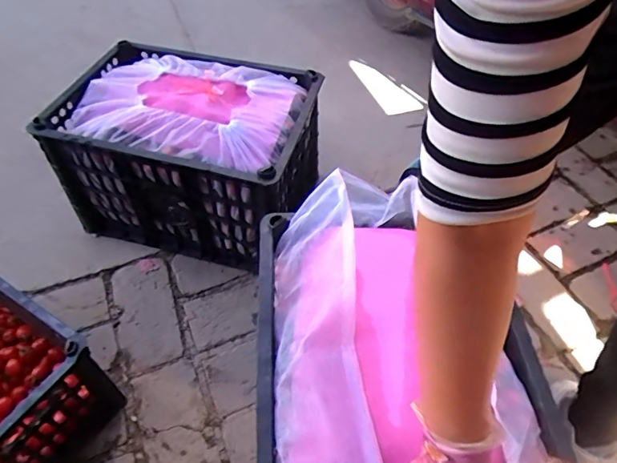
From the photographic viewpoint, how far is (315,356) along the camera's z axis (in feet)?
1.686

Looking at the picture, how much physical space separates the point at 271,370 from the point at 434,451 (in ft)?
0.708

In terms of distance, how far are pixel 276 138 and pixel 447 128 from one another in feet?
1.833

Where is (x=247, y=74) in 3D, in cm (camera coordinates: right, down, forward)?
(-12.3, -31.5, 89.6)

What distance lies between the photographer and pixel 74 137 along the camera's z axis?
78.2 centimetres

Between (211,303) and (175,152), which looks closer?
(175,152)

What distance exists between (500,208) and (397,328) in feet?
1.032

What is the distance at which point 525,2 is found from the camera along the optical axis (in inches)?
8.73

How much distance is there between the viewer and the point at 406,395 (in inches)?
20.31

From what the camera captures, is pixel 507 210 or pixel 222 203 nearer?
pixel 507 210

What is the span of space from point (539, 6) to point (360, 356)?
41.3 centimetres

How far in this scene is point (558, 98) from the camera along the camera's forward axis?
24.5 cm

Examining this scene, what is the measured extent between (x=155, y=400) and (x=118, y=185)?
0.403 metres

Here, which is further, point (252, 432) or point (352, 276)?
point (252, 432)

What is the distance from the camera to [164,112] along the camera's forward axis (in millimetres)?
807

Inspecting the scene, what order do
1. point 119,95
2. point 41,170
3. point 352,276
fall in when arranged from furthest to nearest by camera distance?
point 41,170, point 119,95, point 352,276

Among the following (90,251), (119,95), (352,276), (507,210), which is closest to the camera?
(507,210)

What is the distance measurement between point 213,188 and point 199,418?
1.302ft

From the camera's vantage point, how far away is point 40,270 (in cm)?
92.8

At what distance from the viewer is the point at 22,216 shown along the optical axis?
1051 millimetres

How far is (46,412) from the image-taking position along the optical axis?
626 mm

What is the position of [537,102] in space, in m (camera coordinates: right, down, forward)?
(0.126, -0.071, 0.247)

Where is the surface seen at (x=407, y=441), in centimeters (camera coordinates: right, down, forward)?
(10.5, 22.4, 47.7)
